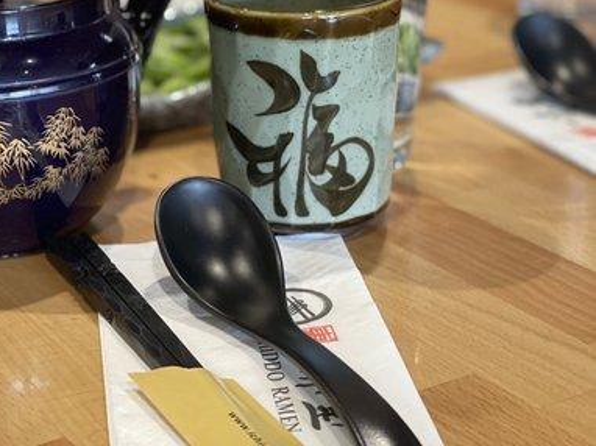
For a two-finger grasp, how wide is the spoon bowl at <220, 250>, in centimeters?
4.0 centimeters

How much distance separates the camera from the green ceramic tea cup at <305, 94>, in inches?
28.7 inches

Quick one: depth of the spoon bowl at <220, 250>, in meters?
0.717 meters

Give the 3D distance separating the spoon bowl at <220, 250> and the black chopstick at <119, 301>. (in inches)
1.7 inches

